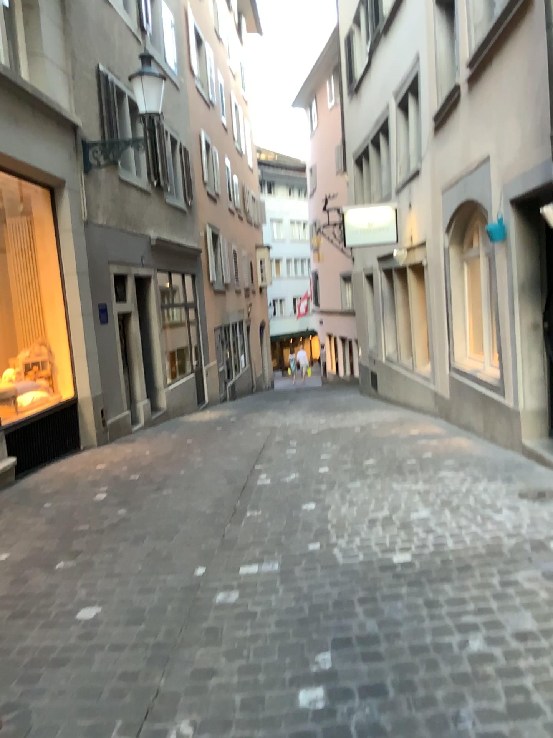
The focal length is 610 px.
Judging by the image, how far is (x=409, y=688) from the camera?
217 cm

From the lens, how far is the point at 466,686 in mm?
2156

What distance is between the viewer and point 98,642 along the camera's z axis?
8.83ft

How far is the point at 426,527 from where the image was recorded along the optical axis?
378 centimetres

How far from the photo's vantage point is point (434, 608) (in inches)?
108

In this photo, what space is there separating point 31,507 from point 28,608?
2.07 m

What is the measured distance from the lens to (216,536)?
4070mm

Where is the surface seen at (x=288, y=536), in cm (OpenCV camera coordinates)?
(8, 113, 393)

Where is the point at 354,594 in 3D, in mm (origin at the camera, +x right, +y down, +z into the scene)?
(386, 1138, 2971)

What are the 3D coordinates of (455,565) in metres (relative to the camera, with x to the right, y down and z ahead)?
(0.94, 1.07, 3.18)

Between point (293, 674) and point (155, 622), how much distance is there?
0.82 m

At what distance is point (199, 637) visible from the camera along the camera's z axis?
2.70m

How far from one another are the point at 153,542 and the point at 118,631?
1.24 m

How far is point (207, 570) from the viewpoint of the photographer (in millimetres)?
3469

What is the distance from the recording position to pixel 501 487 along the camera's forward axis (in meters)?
4.45
